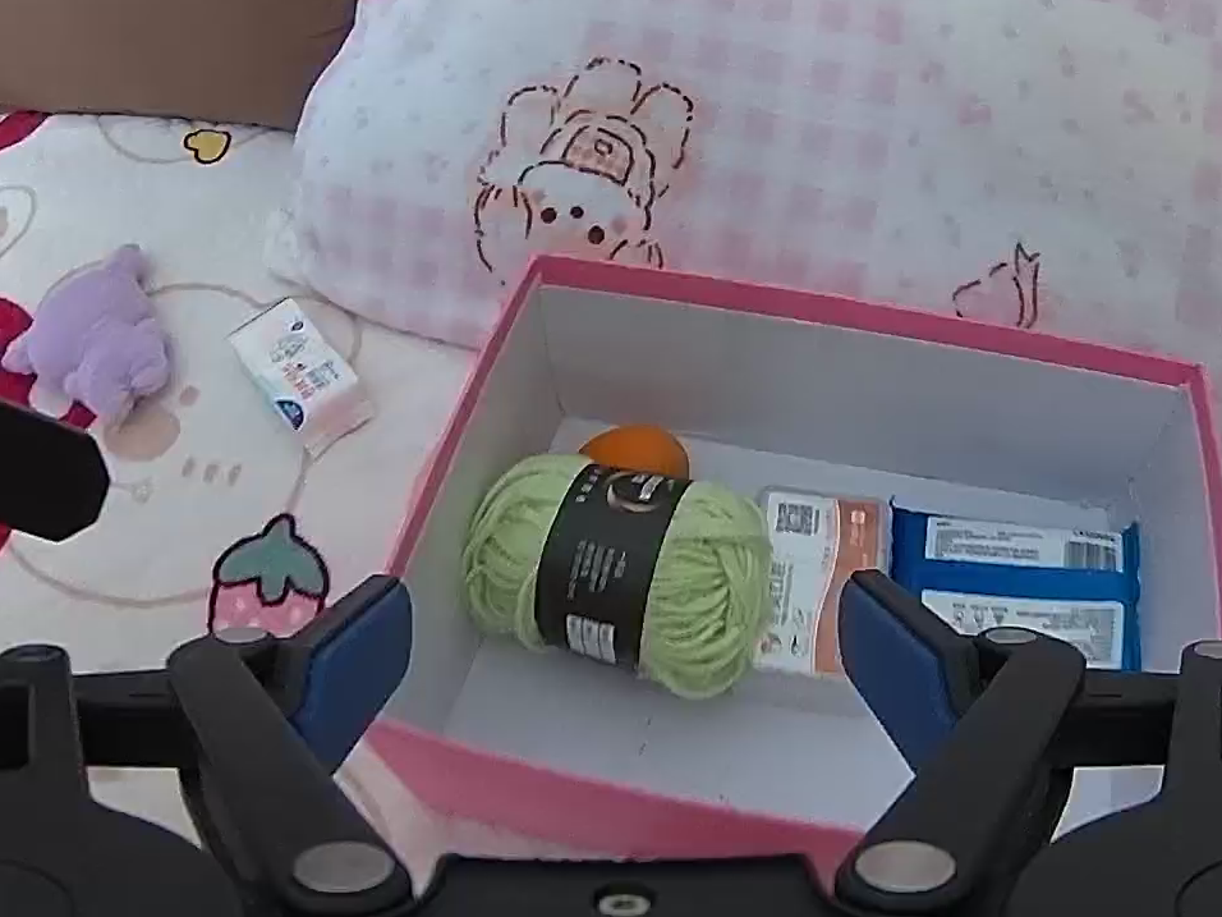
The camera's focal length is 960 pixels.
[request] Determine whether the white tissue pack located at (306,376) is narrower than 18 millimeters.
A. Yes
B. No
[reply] B
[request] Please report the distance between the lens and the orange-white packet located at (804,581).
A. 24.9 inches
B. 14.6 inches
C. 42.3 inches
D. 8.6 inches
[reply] B
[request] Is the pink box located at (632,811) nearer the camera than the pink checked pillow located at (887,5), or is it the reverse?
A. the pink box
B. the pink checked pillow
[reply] A
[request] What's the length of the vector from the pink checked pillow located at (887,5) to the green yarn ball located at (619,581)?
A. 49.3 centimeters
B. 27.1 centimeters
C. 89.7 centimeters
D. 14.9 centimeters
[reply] B
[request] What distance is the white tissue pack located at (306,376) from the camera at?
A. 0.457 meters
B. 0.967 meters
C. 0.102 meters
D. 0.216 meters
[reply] A
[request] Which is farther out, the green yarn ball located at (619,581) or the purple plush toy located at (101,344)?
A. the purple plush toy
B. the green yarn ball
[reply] A
